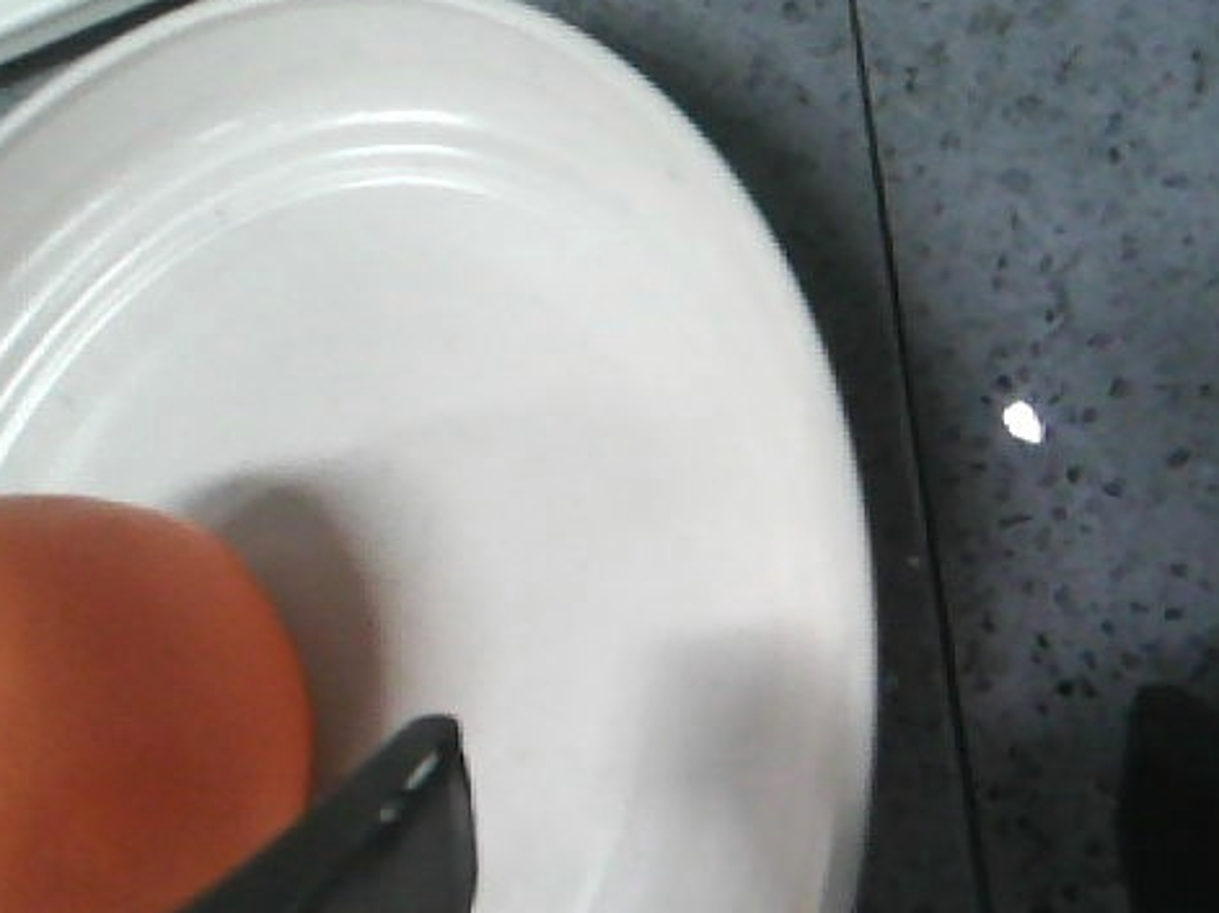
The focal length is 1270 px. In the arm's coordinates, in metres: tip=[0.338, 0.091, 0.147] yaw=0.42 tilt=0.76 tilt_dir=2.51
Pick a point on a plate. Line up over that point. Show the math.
Plate: at (361, 278)
Going straight down, the gripper lands at: (843, 798)
Offset right in the picture ≈ -0.085 m
Offset up in the picture ≈ 0.079 m
Picture right, in the arm's axes = (cos(yaw), sin(yaw)) = (cos(0.42), sin(0.42)) = (0.913, 0.408)
Picture up, in the arm's axes = (-sin(yaw), cos(yaw)) = (-0.408, 0.913)
Move = offset right * picture right + offset up * picture up = -0.085 * (0.913, 0.408) + 0.079 * (-0.408, 0.913) = (-0.110, 0.037) m
Target = tip + move = (0.338, 0.091) + (-0.110, 0.037) = (0.228, 0.128) m
Distance to move = sqrt((-0.110)^2 + 0.037^2) = 0.116 m
Already lined up (within 0.02 m)? 0.116 >= 0.02, so no
